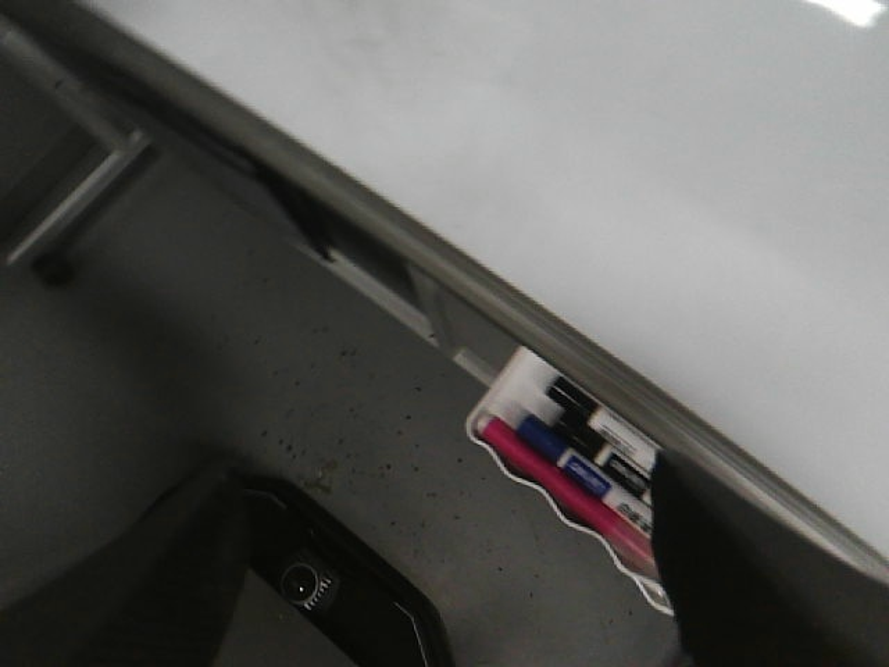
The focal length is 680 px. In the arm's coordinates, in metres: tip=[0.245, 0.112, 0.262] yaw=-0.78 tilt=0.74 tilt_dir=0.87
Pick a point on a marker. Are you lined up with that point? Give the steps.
Marker: at (532, 430)
Going straight down, the gripper lands at: (504, 577)
Error right in the picture ~ 0.028 m
Error up in the picture ~ 0.076 m
Picture right, in the arm's axes = (cos(yaw), sin(yaw)) = (cos(-0.78), sin(-0.78)) = (0.711, -0.703)
Picture up, in the arm's axes = (-sin(yaw), cos(yaw)) = (0.703, 0.711)
Move = error right * picture right + error up * picture up = 0.028 * (0.711, -0.703) + 0.076 * (0.703, 0.711) = (0.073, 0.034) m
Target = tip + move = (0.245, 0.112) + (0.073, 0.034) = (0.318, 0.146) m
Length of the move = sqrt(0.073**2 + 0.034**2) = 0.081 m
Lined up (within 0.02 m)? 0.081 >= 0.02, so no
